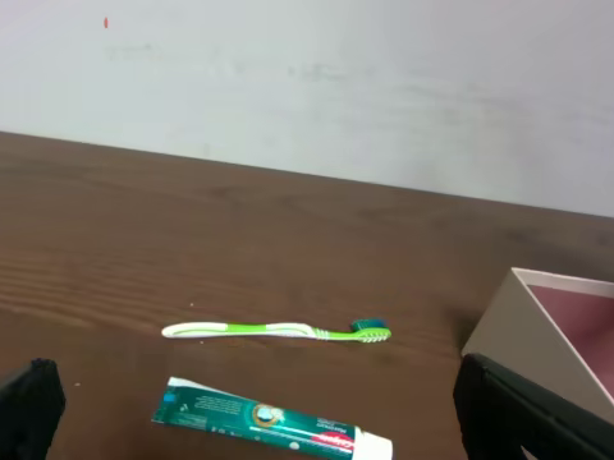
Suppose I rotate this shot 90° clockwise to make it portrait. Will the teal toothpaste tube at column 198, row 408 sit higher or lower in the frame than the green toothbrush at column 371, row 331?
higher
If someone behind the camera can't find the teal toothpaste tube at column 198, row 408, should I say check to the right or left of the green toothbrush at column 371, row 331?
left
